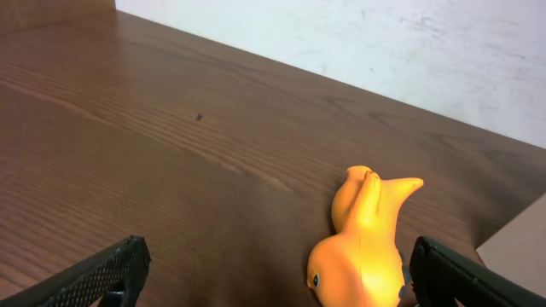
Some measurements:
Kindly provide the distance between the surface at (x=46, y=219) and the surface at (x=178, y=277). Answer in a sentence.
In the real scene, the surface at (x=46, y=219) and the surface at (x=178, y=277) are separated by 12 centimetres, point to point.

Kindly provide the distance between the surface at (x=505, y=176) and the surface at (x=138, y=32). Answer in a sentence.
In the real scene, the surface at (x=505, y=176) and the surface at (x=138, y=32) are separated by 71 centimetres, point to point.

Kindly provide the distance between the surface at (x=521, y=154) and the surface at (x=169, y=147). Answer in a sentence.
In the real scene, the surface at (x=521, y=154) and the surface at (x=169, y=147) are separated by 60 centimetres, point to point.

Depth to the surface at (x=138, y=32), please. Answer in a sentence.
Seen from the camera, the surface at (x=138, y=32) lies at a depth of 56 centimetres.

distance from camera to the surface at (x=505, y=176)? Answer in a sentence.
Seen from the camera, the surface at (x=505, y=176) lies at a depth of 43 centimetres.

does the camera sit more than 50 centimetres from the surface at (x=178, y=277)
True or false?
False.

